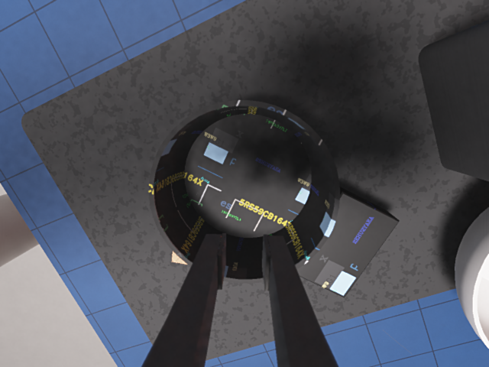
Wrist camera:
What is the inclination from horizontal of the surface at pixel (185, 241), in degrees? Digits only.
89

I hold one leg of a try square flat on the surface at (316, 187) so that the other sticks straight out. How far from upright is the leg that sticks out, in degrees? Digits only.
81

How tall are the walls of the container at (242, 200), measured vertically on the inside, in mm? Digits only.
45

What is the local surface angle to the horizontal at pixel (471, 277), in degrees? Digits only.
86

